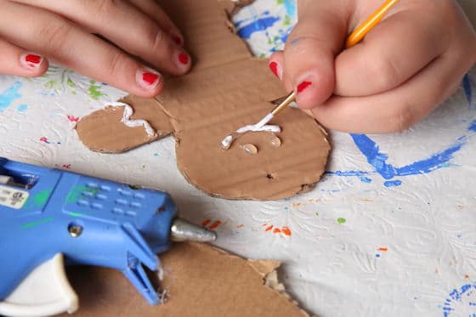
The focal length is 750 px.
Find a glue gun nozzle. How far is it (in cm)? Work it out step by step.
Pixel: (190, 232)
Edges: (170, 228), (216, 237)
Size in the image = sqrt((216 - 170)**2 + (237 - 228)**2) = 47 px
Real size ~ 2.4 cm
Depth = focal length * real size / size in the image = 750 * 2.4 / 47 = 38.3 cm
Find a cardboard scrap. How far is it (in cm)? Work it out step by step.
Pixel: (188, 287)
Edges: (74, 287), (283, 287)
Size in the image = 283 - 74 = 209 px
Real size ~ 11.1 cm
Depth = focal length * real size / size in the image = 750 * 11.1 / 209 = 39.8 cm
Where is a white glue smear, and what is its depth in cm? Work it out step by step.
Pixel: (251, 128)
Edges: (222, 141), (279, 126)
Size in the image = sqrt((279 - 222)**2 + (141 - 126)**2) = 59 px
Real size ~ 3.7 cm
Depth = focal length * real size / size in the image = 750 * 3.7 / 59 = 47.0 cm
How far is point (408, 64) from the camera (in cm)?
42.0
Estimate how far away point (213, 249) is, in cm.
41.1
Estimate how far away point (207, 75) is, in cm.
50.3
